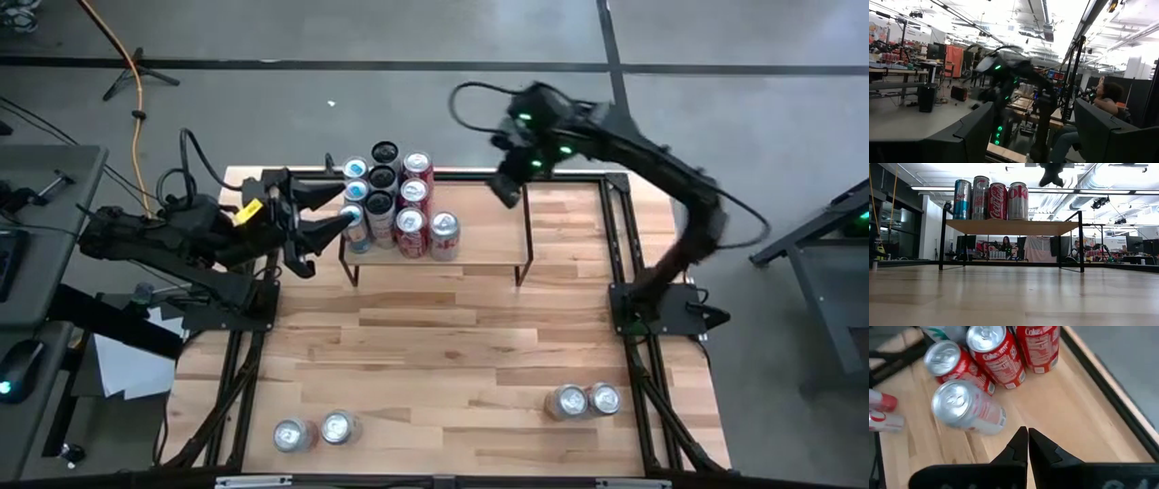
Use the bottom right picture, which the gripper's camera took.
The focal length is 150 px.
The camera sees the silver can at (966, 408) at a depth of 17 cm.
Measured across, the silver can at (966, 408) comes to 6 cm.
